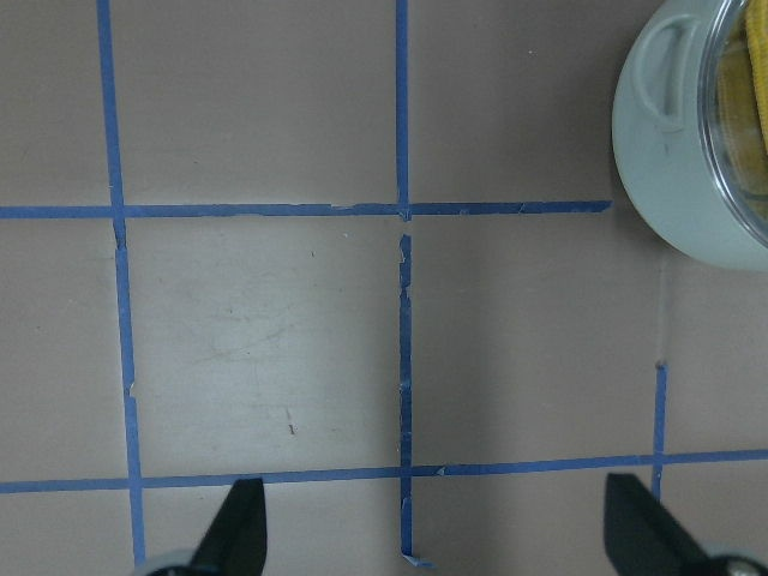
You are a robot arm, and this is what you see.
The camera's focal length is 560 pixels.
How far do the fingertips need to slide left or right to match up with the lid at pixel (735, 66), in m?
0.258m to the right
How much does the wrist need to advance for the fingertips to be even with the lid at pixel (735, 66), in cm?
29.1cm
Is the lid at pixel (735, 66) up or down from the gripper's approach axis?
up
